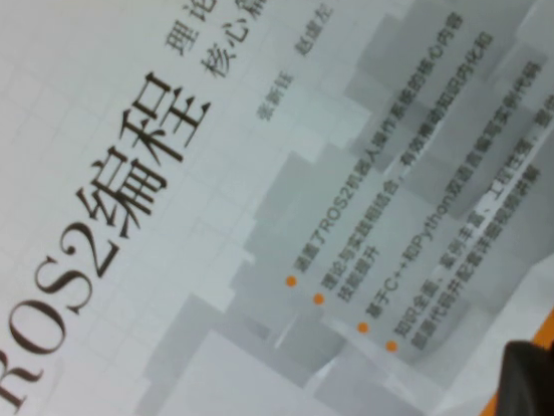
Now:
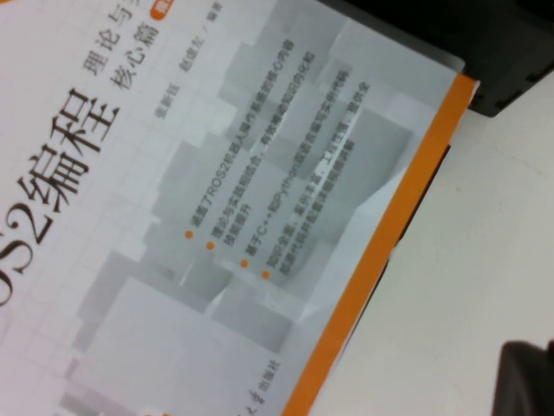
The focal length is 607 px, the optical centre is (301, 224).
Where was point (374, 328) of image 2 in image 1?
hidden
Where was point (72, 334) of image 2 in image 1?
[136, 397]
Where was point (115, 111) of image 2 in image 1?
[205, 106]
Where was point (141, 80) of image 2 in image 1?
[241, 66]
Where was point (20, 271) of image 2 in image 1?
[76, 311]
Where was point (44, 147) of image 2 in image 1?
[111, 150]
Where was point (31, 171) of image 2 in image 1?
[94, 181]
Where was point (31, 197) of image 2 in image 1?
[93, 215]
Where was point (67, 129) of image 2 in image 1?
[142, 127]
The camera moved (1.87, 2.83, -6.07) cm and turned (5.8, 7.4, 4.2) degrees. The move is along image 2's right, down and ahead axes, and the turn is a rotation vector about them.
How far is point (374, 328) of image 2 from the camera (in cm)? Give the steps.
Same point in image 1: hidden, so can't triangulate
Depth: about 28.8 cm
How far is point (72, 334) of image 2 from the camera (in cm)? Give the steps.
Same point in image 1: (136, 397)
Lens distortion: small
With the camera's turn undone = (136, 397) rotated by (-5.8, -7.4, -4.2) degrees = (57, 491)
Shift in y = 491 - 334 = 157 px
Pixels from centre = 491 - 224 = 267 px
Depth = (focal length * move down - pixels from centre * move ahead) / shift = (607 * 2.83 - 267 * (-6.07)) / 157 = (1717.81 - (-1620.69)) / 157 = 3338.5 / 157 = 21.3 cm
